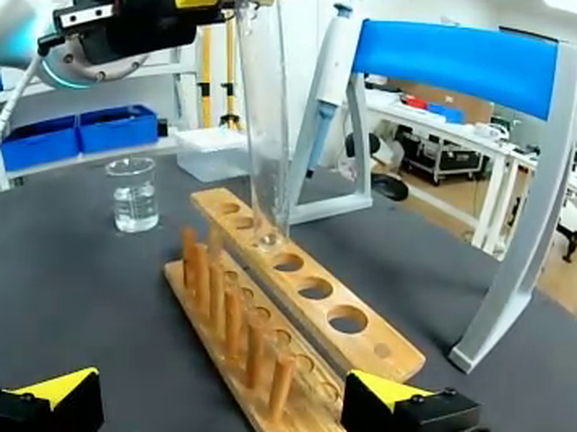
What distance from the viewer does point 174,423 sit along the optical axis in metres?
0.185

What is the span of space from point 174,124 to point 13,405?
2.336 metres

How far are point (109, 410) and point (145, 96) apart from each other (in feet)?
7.568

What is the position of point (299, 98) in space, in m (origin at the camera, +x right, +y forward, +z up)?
(0.122, 2.795, 0.996)

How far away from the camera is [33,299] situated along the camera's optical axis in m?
0.267

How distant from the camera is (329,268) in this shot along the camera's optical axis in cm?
36.7

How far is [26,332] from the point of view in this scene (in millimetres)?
229

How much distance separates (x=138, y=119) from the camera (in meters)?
1.579

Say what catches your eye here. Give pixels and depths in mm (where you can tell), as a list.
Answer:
- small glass beaker (132, 192)
- pipette (330, 77): 351 mm

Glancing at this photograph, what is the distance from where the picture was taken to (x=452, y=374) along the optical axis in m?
0.241

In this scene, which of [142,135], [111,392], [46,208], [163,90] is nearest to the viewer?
[111,392]

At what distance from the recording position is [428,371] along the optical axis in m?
0.244

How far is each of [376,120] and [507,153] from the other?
193.2cm

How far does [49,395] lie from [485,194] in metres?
3.807

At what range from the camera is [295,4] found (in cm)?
242.5

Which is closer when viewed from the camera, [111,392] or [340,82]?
[111,392]

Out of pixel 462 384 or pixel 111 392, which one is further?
pixel 462 384

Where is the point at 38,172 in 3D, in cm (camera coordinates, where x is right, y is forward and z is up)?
(-153.7, 172.2, 31.9)
